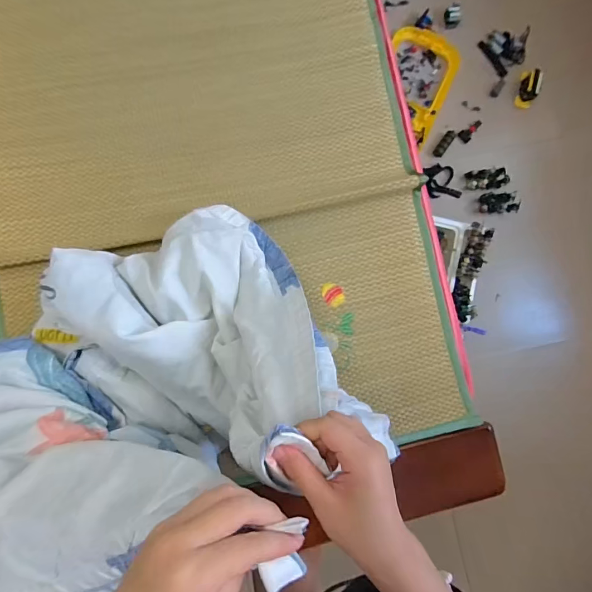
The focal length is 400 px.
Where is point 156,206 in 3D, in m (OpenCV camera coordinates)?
(-0.233, -0.149, 0.665)

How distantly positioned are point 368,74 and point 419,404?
0.576 m

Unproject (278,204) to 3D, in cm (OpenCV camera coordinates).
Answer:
(-2.9, -15.4, 67.3)

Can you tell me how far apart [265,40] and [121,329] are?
1.863 feet

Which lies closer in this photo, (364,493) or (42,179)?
(364,493)

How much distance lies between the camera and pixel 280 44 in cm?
71.2

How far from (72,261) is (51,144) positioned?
25.6 cm

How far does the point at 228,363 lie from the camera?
53.2 cm

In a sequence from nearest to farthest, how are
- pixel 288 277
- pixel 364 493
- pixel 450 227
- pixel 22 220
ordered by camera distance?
pixel 364 493 → pixel 288 277 → pixel 22 220 → pixel 450 227

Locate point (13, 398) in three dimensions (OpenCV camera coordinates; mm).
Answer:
(-372, 135, 525)

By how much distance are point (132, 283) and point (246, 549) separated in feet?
1.423

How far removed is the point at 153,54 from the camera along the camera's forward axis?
715 mm

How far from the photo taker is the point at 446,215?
1184 mm

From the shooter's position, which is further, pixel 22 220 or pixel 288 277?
pixel 22 220

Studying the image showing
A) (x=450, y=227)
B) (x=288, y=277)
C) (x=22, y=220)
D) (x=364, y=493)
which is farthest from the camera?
(x=450, y=227)

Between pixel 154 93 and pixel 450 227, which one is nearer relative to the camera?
pixel 154 93

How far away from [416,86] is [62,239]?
1034mm

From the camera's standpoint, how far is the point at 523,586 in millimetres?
1515

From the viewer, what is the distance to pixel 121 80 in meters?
0.699

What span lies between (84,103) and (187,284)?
397mm

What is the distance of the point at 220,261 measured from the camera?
21.51 inches

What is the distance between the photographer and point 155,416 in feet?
1.842

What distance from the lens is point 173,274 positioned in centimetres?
55.5
